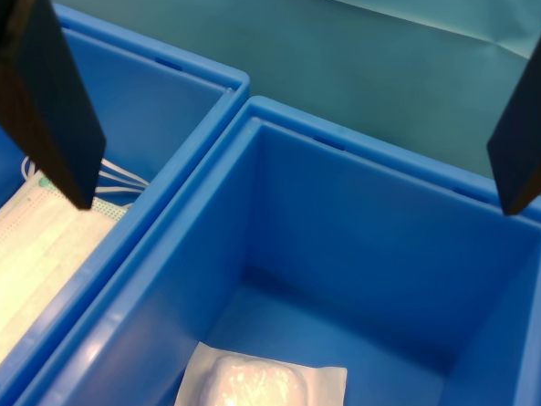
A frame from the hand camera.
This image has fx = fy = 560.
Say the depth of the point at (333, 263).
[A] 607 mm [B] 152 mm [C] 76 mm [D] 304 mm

[D]

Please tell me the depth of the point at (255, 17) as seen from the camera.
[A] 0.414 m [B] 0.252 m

[A]

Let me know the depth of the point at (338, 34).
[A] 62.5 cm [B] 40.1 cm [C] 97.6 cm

[B]

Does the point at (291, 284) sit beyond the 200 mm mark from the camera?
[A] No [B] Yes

[B]

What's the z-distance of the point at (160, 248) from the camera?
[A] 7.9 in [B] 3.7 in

[A]

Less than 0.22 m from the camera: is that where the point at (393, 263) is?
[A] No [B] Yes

[A]

